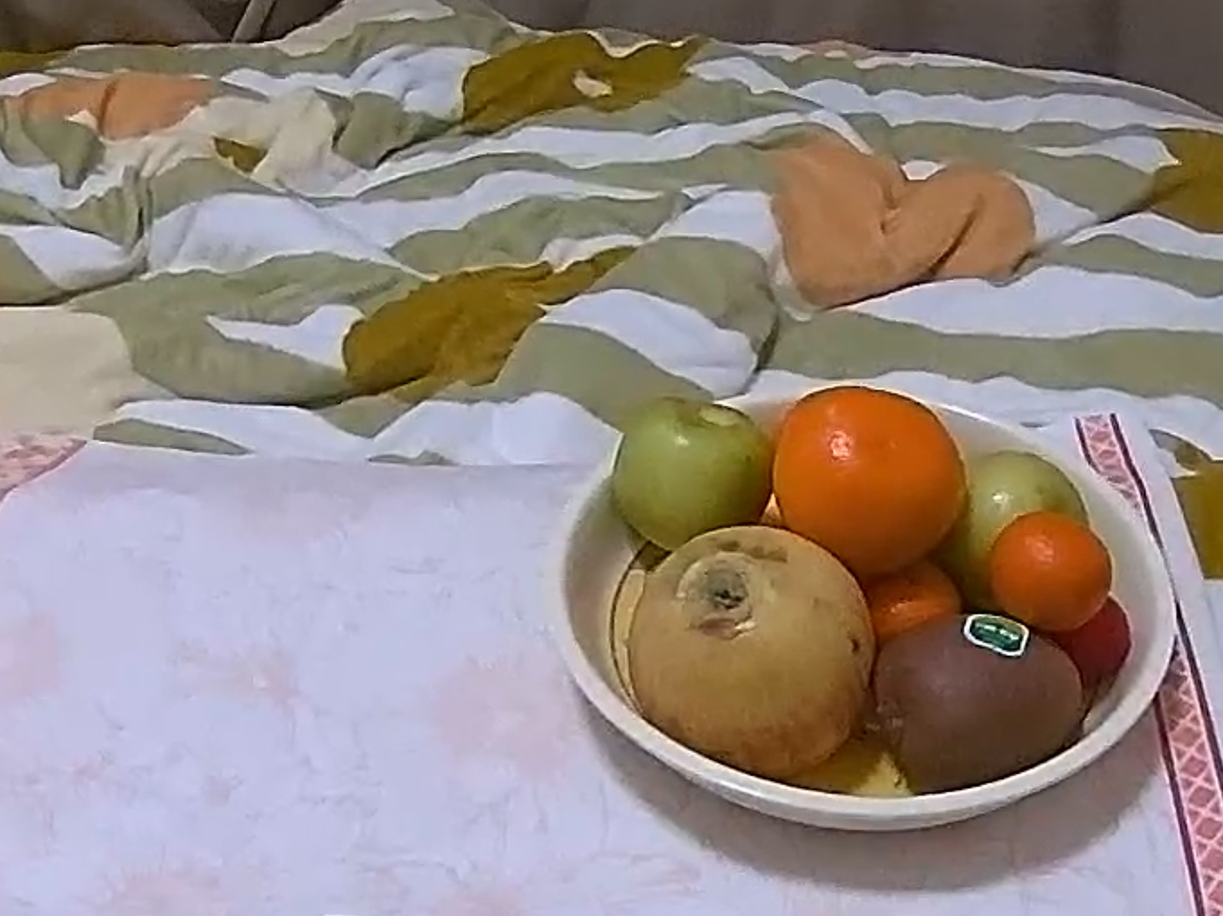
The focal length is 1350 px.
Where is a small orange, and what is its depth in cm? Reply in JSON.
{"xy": [868, 466], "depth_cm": 39.4}
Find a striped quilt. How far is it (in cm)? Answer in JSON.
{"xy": [410, 230], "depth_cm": 101.8}
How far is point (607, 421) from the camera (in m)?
0.780
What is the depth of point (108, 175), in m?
1.000
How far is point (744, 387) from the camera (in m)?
0.883
